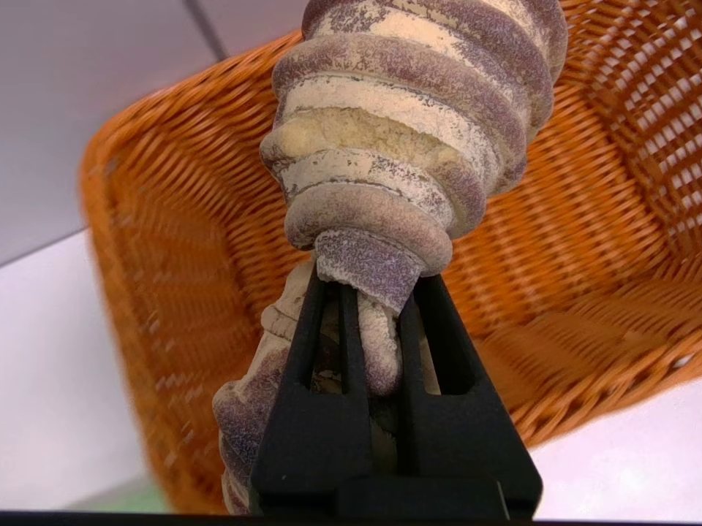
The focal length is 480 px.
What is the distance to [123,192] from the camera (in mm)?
222

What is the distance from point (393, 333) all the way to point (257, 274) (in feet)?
0.657

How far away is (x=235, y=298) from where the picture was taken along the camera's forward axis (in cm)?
26.9

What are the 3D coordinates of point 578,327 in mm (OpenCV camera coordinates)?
(104, 30, 223)

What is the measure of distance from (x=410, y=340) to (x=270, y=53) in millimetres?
181

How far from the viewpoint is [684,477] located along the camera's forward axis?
0.244m

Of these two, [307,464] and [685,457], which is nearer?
[307,464]

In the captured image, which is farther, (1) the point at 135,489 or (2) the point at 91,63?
(1) the point at 135,489

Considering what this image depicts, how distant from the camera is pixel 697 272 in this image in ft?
0.743

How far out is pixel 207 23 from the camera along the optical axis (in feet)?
0.656

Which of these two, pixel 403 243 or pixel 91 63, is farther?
pixel 91 63

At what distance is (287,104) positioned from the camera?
10.4cm

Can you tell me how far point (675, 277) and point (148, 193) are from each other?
0.262 m

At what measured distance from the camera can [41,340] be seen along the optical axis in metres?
0.294

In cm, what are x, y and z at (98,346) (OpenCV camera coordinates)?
(-15.9, 5.3, 28.9)

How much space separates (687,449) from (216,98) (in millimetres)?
292

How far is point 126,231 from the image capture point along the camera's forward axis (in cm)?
21.6

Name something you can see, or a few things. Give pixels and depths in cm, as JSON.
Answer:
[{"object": "marbled bread roll", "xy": [395, 124], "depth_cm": 9.2}]
